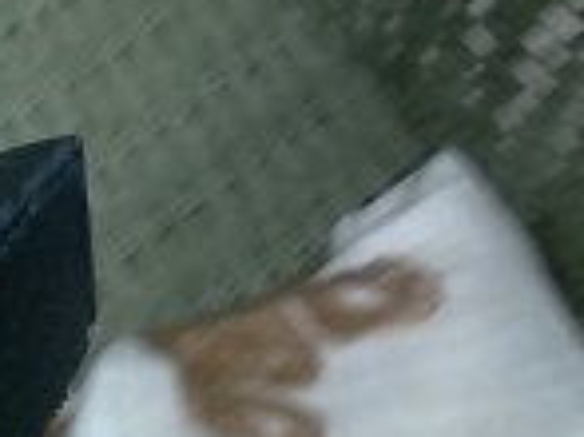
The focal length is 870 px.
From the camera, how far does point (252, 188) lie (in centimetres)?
23.3

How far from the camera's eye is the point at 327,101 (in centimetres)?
24.0

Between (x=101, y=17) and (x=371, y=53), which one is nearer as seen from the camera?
(x=371, y=53)

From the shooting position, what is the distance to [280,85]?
243 millimetres

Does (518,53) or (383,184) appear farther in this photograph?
(383,184)

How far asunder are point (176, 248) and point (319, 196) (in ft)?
0.130

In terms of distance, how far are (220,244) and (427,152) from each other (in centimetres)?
6.0

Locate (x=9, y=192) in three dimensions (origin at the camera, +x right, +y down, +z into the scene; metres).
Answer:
(-0.026, -0.003, 0.083)

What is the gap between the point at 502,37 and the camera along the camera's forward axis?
0.171m

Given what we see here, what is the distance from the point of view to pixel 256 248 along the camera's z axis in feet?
0.745

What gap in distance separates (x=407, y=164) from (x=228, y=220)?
0.164ft

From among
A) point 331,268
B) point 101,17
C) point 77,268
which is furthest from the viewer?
point 101,17

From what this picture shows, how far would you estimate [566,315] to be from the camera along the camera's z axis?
0.194 m

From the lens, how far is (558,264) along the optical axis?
210 mm

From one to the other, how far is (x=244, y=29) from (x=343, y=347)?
104 millimetres

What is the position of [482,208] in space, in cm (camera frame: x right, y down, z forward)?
(4.5, -0.3, 20.1)

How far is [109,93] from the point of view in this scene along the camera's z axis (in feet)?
0.810

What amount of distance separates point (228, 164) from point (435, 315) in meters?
0.074

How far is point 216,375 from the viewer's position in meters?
0.193

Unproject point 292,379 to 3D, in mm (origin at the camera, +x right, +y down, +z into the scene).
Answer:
(0, 34, 192)

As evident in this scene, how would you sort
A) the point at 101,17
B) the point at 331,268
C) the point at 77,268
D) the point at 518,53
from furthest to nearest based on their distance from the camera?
the point at 101,17 → the point at 331,268 → the point at 518,53 → the point at 77,268

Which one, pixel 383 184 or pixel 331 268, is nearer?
pixel 331 268
